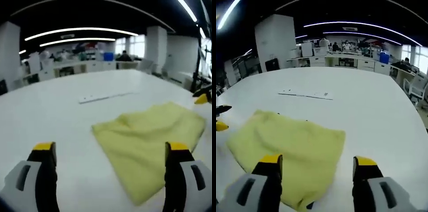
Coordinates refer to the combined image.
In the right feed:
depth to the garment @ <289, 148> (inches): 8
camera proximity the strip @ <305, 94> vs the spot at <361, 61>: strip @ <305, 94>
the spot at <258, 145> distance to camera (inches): 8
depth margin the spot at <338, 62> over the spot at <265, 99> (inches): 149
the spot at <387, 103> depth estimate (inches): 14
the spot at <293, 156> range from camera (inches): 7
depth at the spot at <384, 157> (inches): 6
